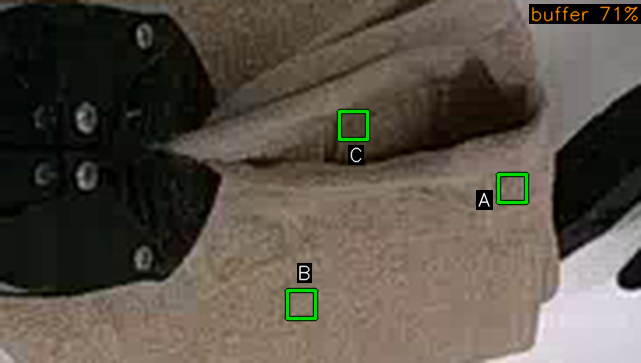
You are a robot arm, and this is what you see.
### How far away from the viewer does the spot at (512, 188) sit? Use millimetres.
around 292 millimetres

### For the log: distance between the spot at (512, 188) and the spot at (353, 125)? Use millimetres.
around 66 millimetres

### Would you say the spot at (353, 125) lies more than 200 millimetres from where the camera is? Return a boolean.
true

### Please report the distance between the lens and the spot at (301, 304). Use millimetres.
around 316 millimetres

